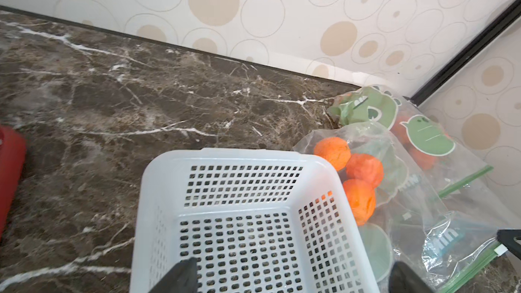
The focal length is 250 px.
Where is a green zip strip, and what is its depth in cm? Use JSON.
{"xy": [453, 187], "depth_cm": 51.4}
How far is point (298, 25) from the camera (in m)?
0.625
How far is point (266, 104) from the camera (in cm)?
56.2
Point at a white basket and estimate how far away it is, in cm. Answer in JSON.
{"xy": [253, 211], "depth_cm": 40.4}
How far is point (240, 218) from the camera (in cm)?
39.3
